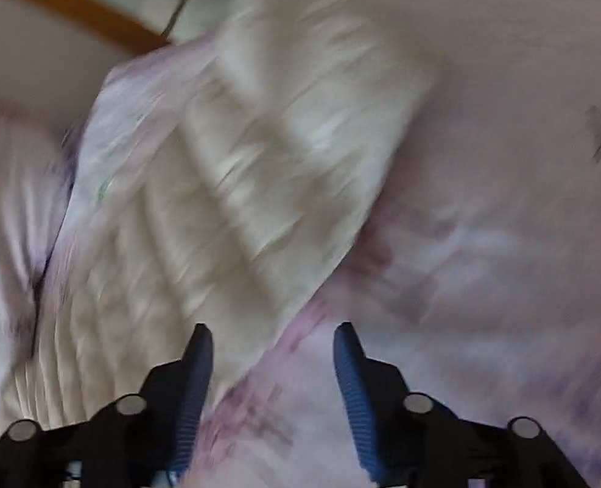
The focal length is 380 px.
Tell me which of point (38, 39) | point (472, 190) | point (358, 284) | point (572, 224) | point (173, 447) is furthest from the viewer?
point (38, 39)

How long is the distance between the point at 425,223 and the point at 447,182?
0.017 metres

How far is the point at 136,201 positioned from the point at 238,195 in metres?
0.122

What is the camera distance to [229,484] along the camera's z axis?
149 mm

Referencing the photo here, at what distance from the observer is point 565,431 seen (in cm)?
7.9

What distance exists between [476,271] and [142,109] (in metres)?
0.331

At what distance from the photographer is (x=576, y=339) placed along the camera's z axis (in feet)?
0.279

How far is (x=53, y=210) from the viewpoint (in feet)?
1.120

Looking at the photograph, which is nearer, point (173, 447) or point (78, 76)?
point (173, 447)

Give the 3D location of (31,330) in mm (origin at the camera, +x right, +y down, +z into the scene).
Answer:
(-297, 98, 333)

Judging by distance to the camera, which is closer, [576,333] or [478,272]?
[576,333]

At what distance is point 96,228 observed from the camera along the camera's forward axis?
324 mm

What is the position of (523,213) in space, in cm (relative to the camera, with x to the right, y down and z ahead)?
(7.1, -1.0, 10.5)

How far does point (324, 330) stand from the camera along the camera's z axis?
0.143 metres

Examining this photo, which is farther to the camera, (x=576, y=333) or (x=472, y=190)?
(x=472, y=190)

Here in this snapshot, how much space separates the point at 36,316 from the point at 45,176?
0.157 m

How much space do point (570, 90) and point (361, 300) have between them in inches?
4.35

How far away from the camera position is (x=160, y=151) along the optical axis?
10.06 inches

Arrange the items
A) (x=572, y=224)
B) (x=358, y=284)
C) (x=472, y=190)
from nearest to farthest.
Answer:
(x=572, y=224) → (x=472, y=190) → (x=358, y=284)

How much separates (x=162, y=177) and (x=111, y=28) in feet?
1.303

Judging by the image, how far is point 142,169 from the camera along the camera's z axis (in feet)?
0.915

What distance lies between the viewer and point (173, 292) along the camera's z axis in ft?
0.623

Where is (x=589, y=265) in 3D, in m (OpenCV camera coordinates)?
(0.086, 0.006, 0.087)
